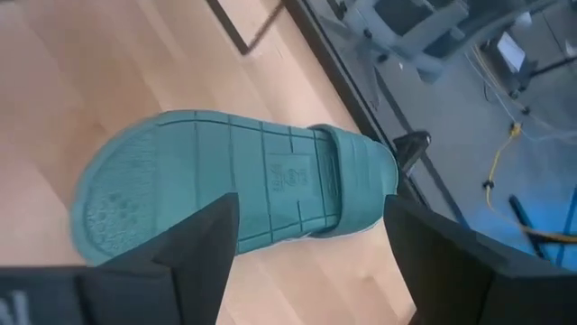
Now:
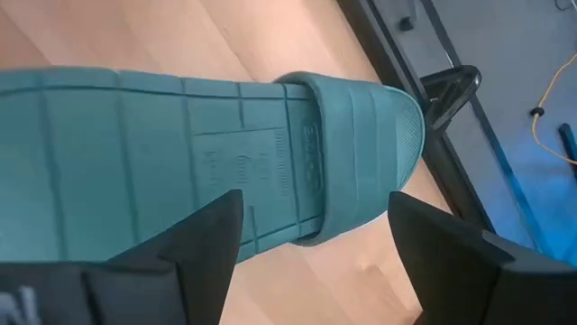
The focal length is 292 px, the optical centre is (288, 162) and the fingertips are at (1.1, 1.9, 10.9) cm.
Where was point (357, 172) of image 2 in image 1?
[359, 188]
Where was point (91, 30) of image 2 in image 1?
[185, 88]
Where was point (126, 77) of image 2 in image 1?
[233, 118]
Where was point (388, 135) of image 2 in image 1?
[375, 169]
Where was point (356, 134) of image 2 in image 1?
[357, 165]
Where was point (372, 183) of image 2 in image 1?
[368, 197]
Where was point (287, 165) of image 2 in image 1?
[317, 178]
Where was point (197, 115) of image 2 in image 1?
[268, 142]
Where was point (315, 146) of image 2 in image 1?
[332, 168]
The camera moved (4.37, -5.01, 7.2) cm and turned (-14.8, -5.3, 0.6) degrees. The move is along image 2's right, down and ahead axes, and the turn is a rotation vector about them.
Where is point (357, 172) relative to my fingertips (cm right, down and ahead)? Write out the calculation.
Same point in image 1: (359, 188)
Lens distortion: small
With the camera's turn undone = (359, 188) rotated by (14.8, 5.3, -0.6) degrees = (389, 111)
Parallax in y = 111 - 172 = -61 px
Pixels from centre = 111 - 162 = -51 px
Depth = (focal length * move down - pixels from centre * move ahead) / parallax = (292 * (-5.01) - (-51) * 7.2) / (-61) = (-1462.92 - (-367.2)) / (-61) = -1095.72 / (-61) = 18.0 cm
Right of the camera = (x - centre x) * depth / focal length = (357 - 288) * 18.0 / 292 = 4.3 cm
Down from the camera = (y - centre y) * depth / focal length = (172 - 162) * 18.0 / 292 = 0.6 cm
From the fingertips = (right, down, depth) - fingertips = (4.3, 0.6, 18.0) - (1.1, 1.9, 10.9) = (3.2, -1.3, 7.1) cm
Would the fingertips close on that exact spot? no
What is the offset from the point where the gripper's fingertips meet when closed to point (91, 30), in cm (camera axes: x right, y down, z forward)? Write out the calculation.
Same point in image 1: (185, 88)
Lens distortion: small
With the camera's turn undone = (185, 88) rotated by (14.8, 5.3, -0.6) degrees = (204, 5)
Parallax in x = 204 - 91 = 113 px
Pixels from centre = 204 - 288 = -84 px
Depth = (focal length * move right - pixels from centre * move ahead) / parallax = (292 * 4.37 - (-84) * 7.2) / 113 = (1276.04 - (-604.8)) / 113 = 1880.84 / 113 = 16.6 cm
Right of the camera ~ -11.4 cm
Down from the camera ~ -7.6 cm
From the fingertips = (right, down, depth) - fingertips = (-11.4, -7.6, 16.6) - (1.1, 1.9, 10.9) = (-12.5, -9.5, 5.7) cm
Would the fingertips close on that exact spot? no
